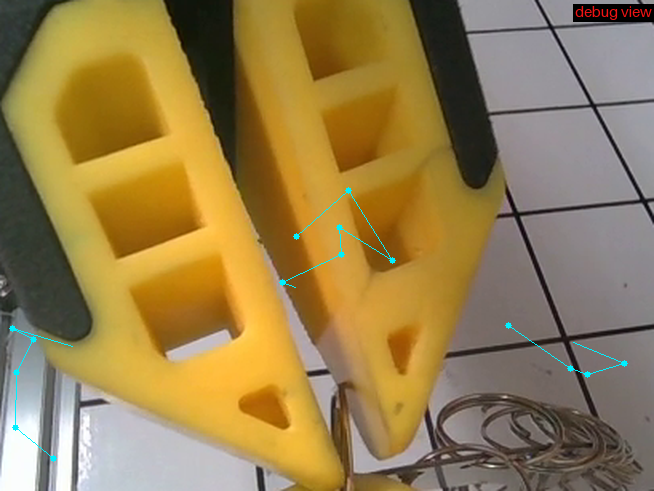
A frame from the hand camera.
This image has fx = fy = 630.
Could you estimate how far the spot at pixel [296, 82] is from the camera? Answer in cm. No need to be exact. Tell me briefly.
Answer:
Close to 7 centimeters.
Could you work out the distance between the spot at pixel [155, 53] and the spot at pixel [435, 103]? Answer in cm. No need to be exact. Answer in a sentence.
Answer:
I'd say 3 centimeters.
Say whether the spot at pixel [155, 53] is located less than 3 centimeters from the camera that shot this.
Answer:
No.
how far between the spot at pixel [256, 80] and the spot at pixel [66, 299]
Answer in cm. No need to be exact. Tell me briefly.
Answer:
3 centimeters
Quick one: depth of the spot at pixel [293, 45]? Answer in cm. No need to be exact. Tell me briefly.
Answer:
Estimated at 7 centimeters.
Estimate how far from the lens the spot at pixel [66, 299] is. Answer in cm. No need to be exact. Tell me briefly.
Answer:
7 centimeters, roughly.
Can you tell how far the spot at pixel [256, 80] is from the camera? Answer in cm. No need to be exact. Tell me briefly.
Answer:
8 centimeters from the camera.
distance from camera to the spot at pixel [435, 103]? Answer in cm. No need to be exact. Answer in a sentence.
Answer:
It's roughly 8 centimeters from the lens.
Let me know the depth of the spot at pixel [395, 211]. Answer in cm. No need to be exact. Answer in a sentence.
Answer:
I'd estimate 8 centimeters.
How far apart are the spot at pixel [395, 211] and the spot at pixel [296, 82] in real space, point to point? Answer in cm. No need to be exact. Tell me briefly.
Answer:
About 2 centimeters.
